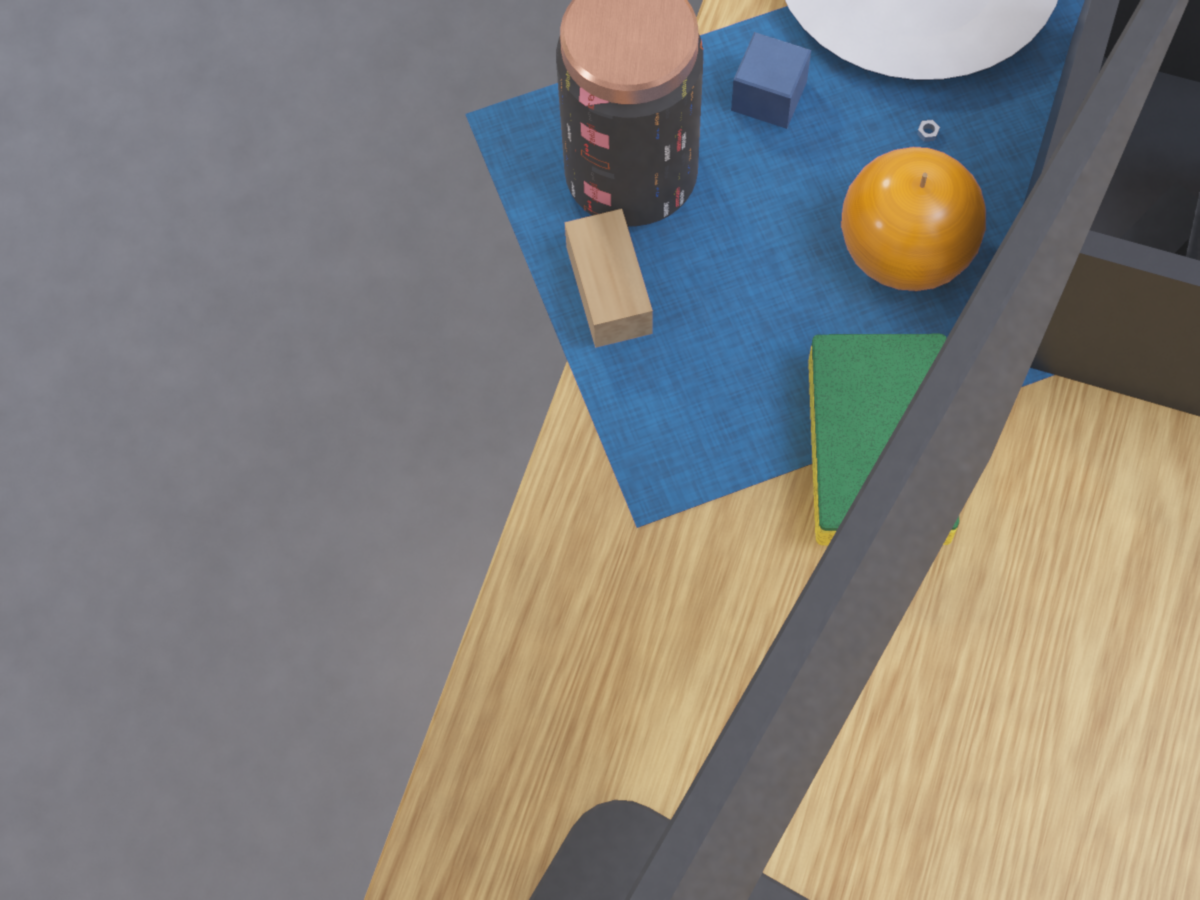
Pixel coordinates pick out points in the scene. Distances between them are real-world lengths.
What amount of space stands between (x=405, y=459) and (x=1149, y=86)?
4.502 feet

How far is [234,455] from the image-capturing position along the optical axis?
6.133ft

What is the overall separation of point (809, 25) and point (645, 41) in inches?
6.63

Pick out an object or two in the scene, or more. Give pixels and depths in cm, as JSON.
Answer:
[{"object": "jar", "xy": [630, 105], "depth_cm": 89.7}, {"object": "cube", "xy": [770, 80], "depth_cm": 99.6}]

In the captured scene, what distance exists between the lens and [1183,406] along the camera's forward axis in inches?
37.38

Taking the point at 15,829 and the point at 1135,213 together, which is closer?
the point at 1135,213

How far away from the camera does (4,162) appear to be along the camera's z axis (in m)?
2.001

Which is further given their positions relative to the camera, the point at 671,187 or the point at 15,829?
the point at 15,829

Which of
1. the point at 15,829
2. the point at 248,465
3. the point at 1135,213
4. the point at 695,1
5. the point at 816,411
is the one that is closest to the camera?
the point at 816,411

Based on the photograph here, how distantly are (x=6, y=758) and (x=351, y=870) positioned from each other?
13.18 inches

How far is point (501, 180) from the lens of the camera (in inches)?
39.89

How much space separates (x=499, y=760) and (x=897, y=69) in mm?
416

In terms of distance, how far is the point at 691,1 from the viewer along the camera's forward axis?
205.8 cm

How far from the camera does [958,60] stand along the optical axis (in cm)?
102.0

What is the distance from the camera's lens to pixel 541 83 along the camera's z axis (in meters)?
2.023

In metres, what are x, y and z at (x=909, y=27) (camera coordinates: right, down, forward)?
(0.166, -0.226, 1.039)

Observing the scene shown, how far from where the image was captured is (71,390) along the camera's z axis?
190.0cm

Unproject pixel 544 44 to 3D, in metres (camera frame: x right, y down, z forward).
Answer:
(-0.058, -0.427, 2.042)
